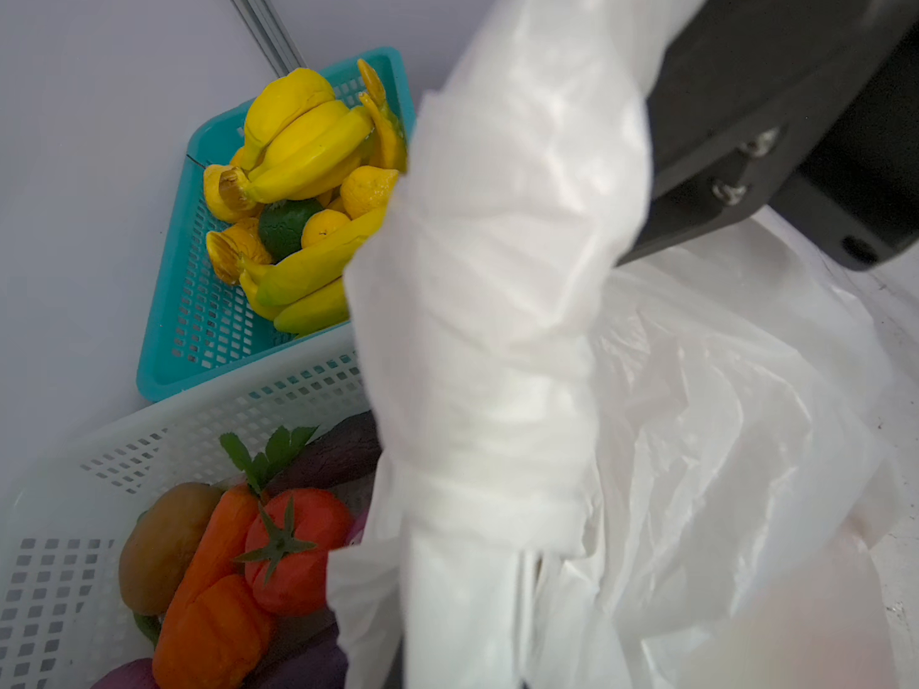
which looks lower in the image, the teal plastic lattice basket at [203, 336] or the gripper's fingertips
the gripper's fingertips
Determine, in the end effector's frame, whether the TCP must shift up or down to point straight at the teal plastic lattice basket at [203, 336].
down
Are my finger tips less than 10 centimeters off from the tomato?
no
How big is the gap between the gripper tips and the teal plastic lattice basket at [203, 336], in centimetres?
38.3 centimeters
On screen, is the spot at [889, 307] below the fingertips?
no
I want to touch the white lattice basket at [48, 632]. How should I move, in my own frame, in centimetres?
left 28.7 centimeters, down 22.7 centimeters and forward 11.9 centimeters
